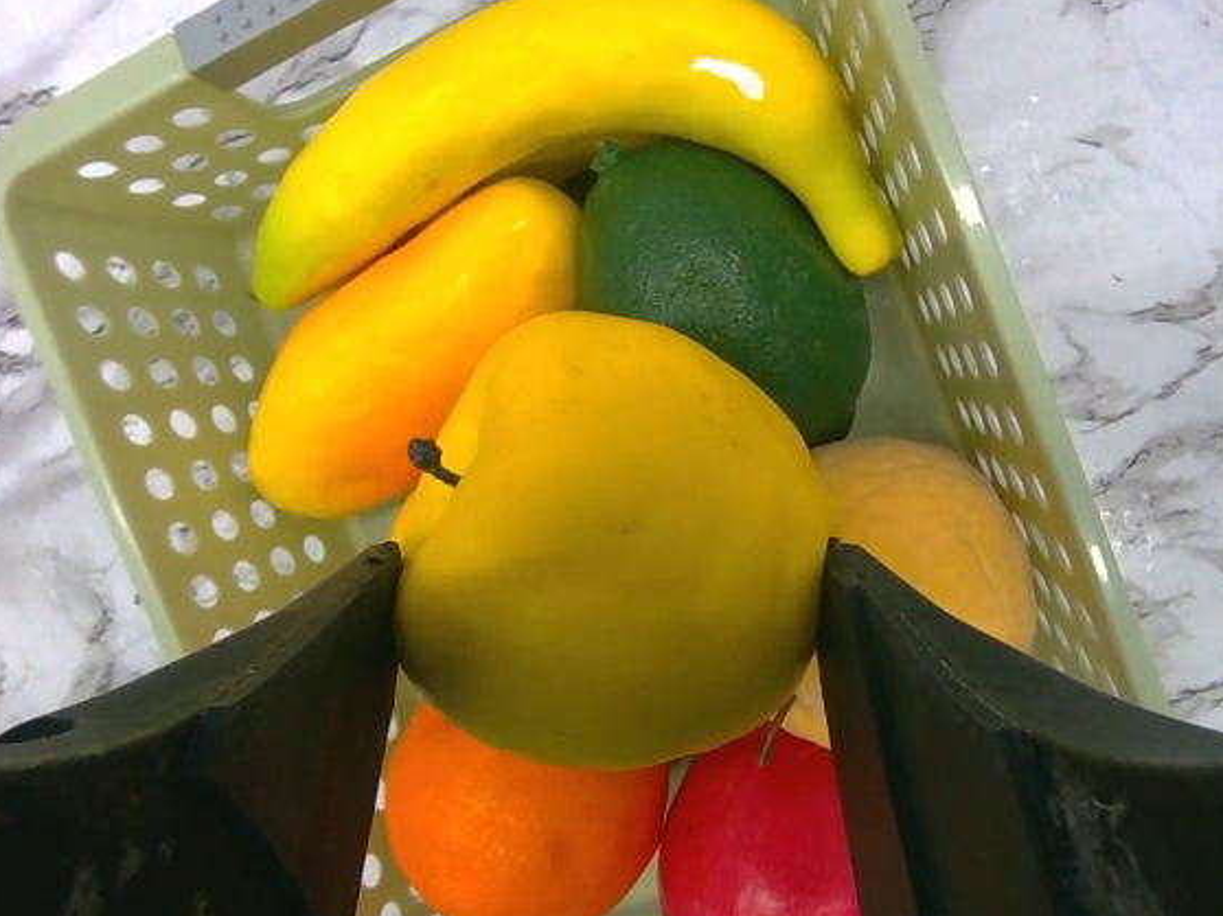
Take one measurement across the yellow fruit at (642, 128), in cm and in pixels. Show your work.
True span ≈ 12.8 cm
Edges: (306, 148), (848, 116)
Span in pixels = sqrt((848 - 306)^2 + (148 - 116)^2) = 543 px
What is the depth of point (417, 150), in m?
0.198
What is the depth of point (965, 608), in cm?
18.0
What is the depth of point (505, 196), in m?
0.208
